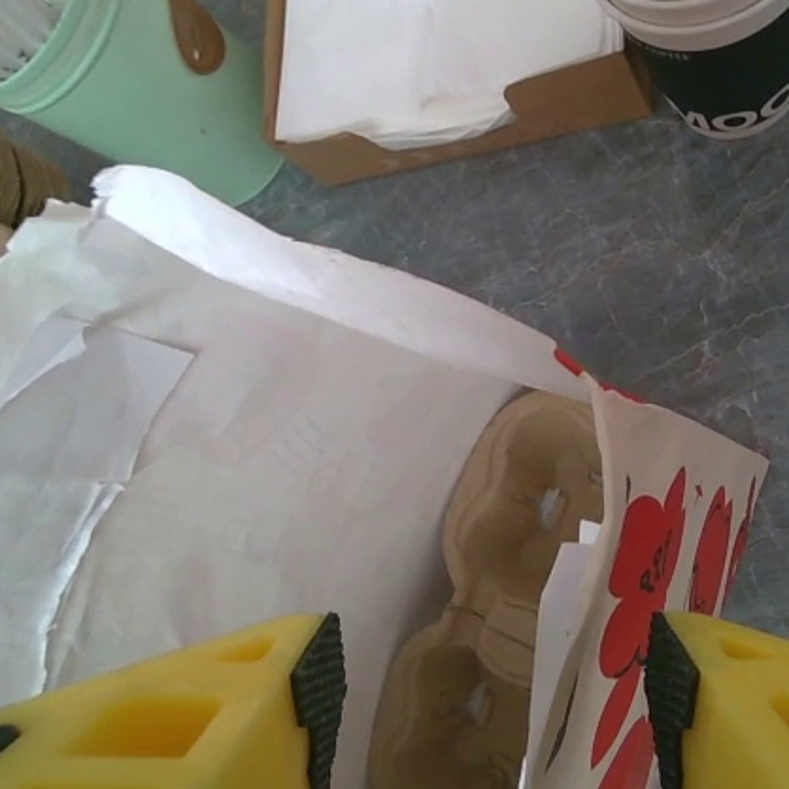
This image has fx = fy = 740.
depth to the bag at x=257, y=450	22 cm
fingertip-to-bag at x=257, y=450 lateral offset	7 cm left
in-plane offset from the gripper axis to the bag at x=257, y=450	7 cm left, 5 cm down
